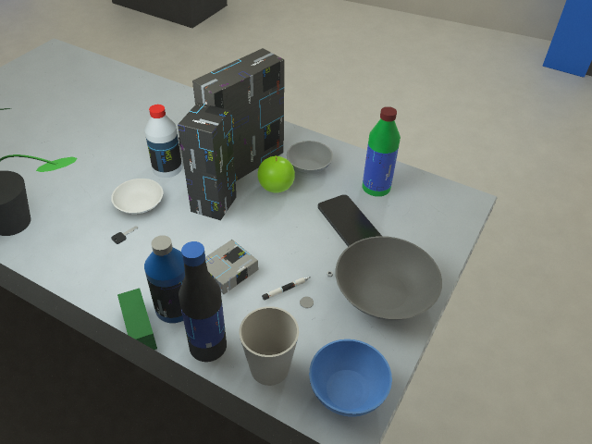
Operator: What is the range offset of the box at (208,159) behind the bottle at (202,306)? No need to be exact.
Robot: 22 centimetres
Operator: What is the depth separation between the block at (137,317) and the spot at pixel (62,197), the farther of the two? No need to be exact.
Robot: 25 centimetres
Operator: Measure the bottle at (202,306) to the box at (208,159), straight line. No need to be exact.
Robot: 32 centimetres
